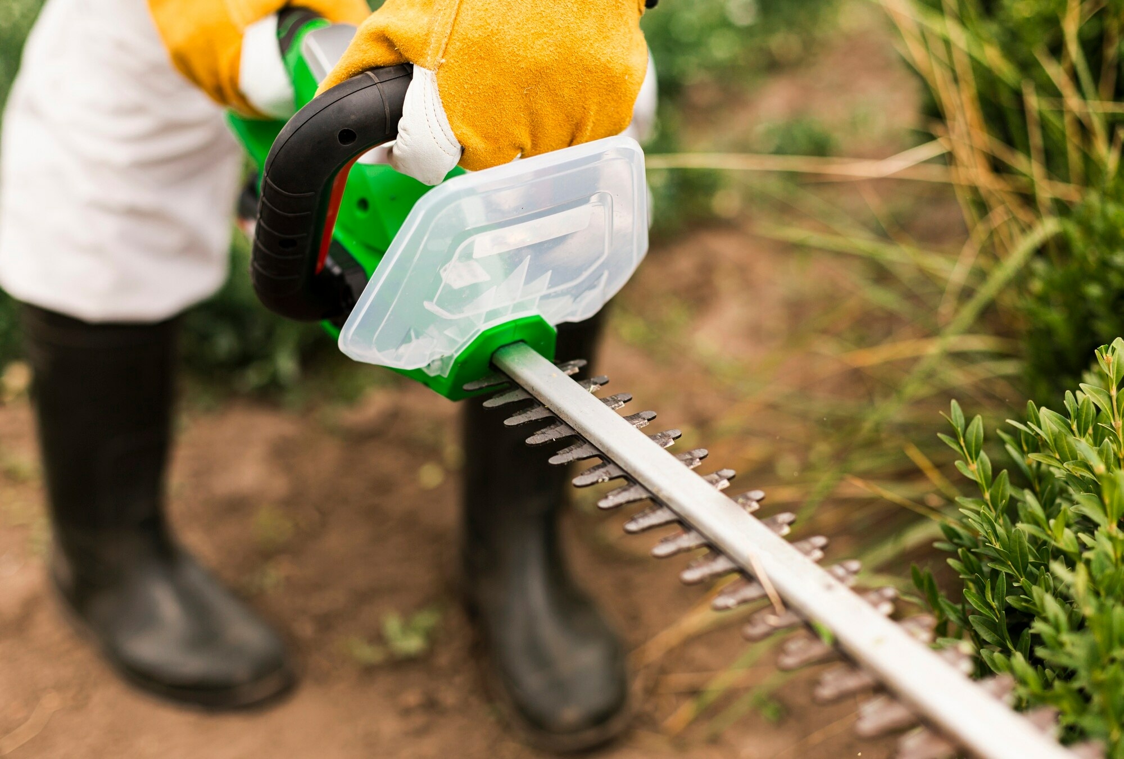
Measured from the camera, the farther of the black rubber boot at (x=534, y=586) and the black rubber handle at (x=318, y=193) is the black rubber boot.
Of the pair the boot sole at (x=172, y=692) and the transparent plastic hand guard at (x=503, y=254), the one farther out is the boot sole.
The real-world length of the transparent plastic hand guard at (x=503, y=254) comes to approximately 21.7 centimetres.
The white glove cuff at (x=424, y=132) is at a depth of 82.1 centimetres.
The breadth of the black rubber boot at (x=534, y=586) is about 10.2 centimetres.
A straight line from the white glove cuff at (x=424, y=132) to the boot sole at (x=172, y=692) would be 72.3 centimetres long.
